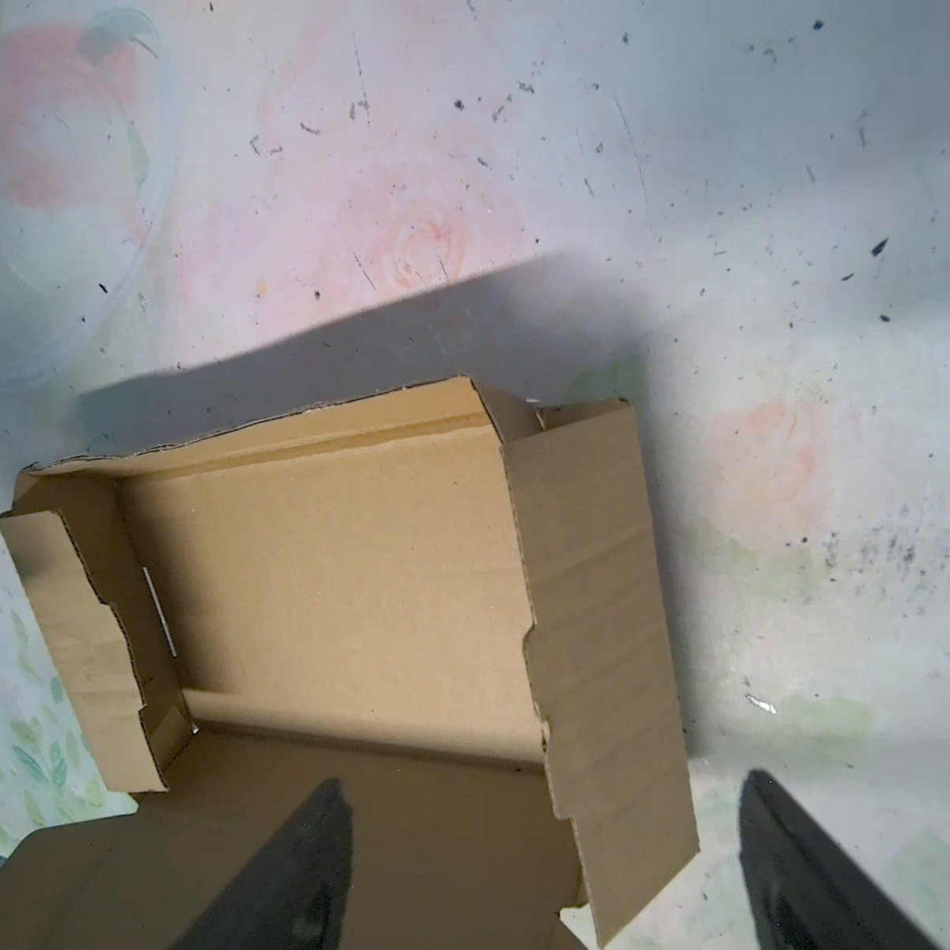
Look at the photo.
[INFO] lateral gap from the jaws to the box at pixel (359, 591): left 88 mm
[INFO] depth at the box: 267 mm
